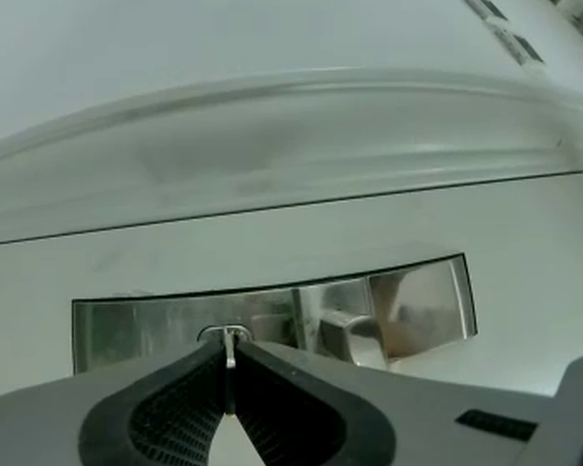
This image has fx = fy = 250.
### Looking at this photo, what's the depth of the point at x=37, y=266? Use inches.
approx. 5.9 inches

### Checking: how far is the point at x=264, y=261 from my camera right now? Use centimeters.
approx. 18.1 centimeters

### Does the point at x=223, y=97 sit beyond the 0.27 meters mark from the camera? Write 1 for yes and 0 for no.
0

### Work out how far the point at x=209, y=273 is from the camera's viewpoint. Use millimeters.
approx. 173 millimeters

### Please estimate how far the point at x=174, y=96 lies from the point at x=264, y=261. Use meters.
approx. 0.157 meters

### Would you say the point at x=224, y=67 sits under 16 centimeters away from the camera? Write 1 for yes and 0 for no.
0

